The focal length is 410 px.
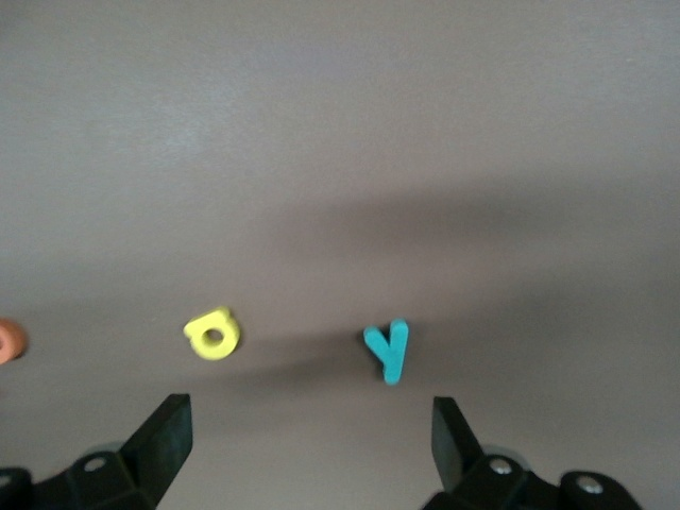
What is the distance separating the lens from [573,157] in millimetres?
204

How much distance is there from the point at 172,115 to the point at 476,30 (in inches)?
5.99

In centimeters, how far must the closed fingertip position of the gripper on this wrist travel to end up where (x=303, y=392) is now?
7.3

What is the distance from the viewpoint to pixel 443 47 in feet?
0.638

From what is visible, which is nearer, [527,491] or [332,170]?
[527,491]

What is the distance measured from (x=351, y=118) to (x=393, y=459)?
19.4 cm

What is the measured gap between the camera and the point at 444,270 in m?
0.217

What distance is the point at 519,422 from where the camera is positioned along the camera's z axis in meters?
0.236

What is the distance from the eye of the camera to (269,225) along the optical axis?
21.3 centimetres

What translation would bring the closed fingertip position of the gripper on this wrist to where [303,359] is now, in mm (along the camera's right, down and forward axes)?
(-11, -2, 65)

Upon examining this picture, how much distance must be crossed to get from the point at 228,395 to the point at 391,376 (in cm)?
9.3

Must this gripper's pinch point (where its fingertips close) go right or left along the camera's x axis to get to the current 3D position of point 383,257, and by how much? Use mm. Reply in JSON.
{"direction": "right", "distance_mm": 32}

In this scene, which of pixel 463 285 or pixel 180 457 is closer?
pixel 180 457

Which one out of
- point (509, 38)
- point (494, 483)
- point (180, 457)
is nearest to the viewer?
point (494, 483)

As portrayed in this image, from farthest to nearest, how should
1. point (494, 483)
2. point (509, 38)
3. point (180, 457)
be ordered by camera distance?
1. point (509, 38)
2. point (180, 457)
3. point (494, 483)

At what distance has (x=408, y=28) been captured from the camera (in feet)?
0.633

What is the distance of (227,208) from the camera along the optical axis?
21.2 cm

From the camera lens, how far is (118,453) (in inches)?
4.48

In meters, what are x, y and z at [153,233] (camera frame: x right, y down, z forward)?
(-0.099, -0.012, 0.215)

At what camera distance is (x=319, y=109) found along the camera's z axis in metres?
0.201

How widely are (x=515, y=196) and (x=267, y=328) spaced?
0.487ft

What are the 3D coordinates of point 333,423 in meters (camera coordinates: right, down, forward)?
(-0.006, 0.097, 0.238)

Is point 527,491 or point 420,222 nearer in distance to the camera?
point 527,491

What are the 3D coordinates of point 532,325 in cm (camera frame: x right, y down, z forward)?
(10.4, 3.8, 22.4)

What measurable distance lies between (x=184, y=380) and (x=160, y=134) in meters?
0.135

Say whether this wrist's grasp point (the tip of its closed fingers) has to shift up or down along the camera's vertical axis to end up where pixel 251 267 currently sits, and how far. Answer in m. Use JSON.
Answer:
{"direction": "up", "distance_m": 0.054}

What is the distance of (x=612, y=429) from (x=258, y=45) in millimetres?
285
